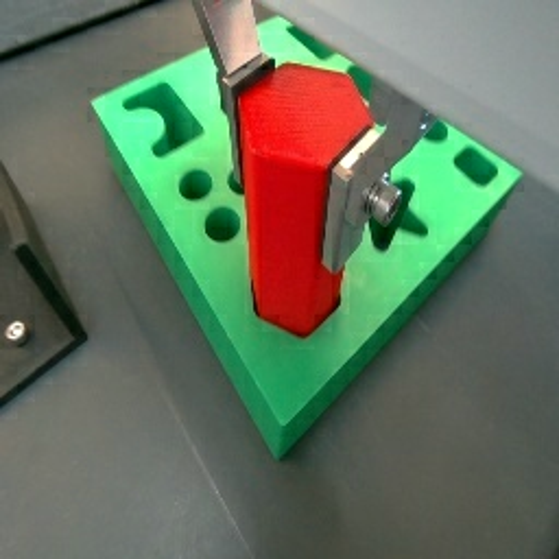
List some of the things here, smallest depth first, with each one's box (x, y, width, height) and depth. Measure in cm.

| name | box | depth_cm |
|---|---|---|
| green shape sorting board | [94, 17, 426, 442] | 22.0 |
| black plastic part | [0, 164, 87, 242] | 23.0 |

